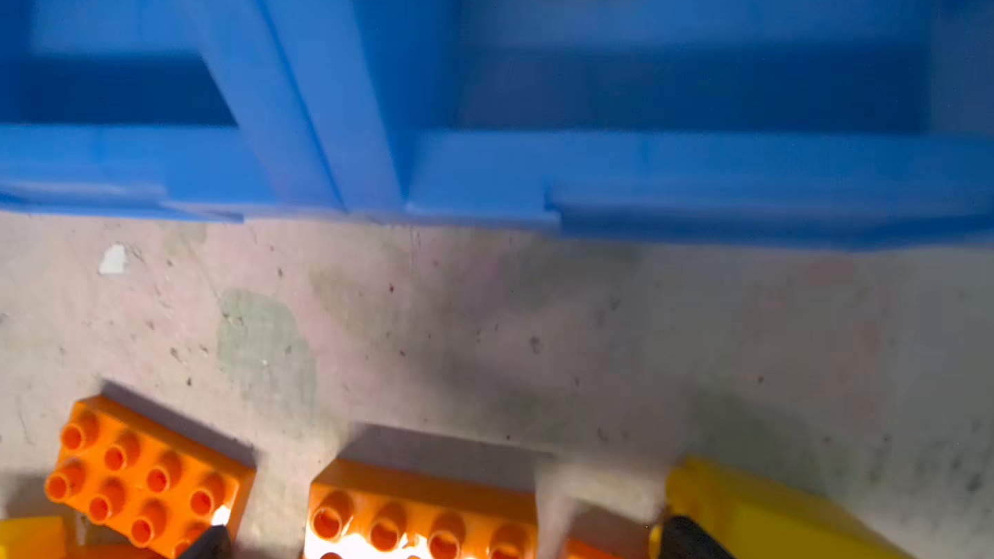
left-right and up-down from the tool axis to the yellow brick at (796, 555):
Right 8.0 cm, down 1.2 cm.
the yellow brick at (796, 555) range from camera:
10.4 cm.
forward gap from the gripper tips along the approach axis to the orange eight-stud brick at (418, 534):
2.3 cm.
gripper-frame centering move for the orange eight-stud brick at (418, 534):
Left 0.6 cm, down 3.1 cm.
